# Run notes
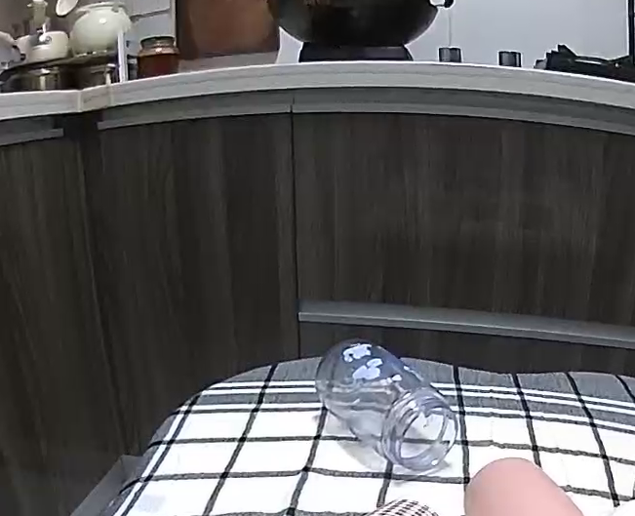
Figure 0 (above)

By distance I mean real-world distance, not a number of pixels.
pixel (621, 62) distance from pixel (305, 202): 0.656 metres
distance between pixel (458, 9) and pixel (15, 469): 1.315 metres
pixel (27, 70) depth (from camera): 1.343 metres
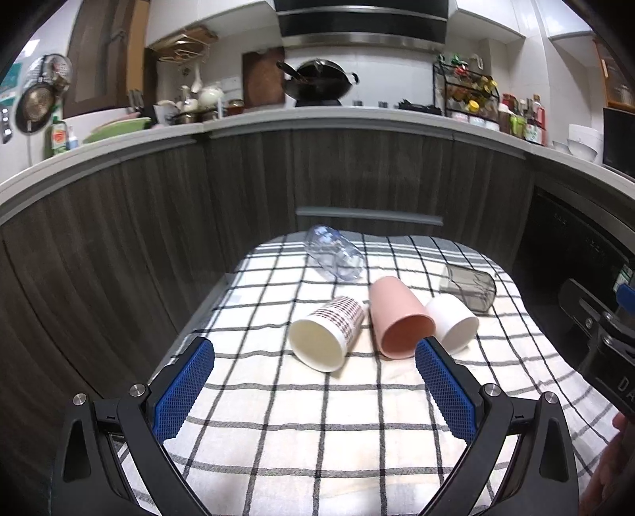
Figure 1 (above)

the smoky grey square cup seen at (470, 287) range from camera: 0.325 metres
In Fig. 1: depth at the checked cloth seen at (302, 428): 0.207 metres
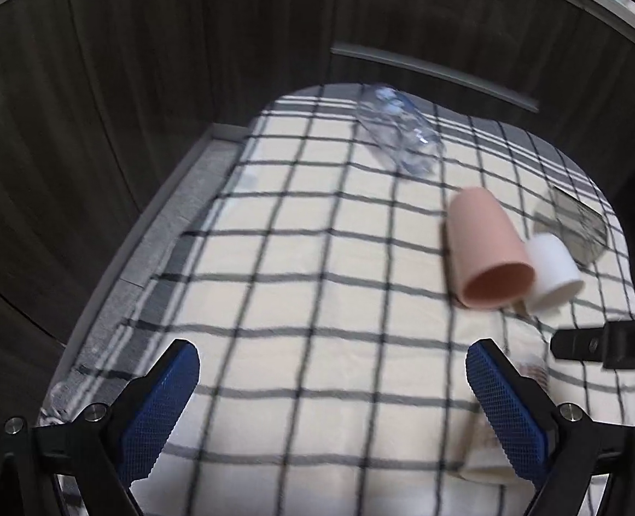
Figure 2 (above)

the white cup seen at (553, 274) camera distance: 0.244 metres
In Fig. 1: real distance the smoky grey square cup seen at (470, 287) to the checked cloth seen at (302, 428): 0.311 metres
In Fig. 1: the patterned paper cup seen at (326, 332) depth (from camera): 0.243 metres
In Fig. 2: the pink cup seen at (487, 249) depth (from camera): 0.249 metres
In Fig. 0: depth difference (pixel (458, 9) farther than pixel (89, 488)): 0.329 metres
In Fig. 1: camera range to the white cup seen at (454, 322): 0.246 metres
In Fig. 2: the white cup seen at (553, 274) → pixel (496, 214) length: 0.077 metres
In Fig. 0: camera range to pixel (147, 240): 1.003 metres
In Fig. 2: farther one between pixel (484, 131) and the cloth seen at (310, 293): pixel (484, 131)
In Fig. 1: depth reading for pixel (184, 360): 0.083 metres
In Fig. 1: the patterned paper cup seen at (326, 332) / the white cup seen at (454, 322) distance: 0.151 metres
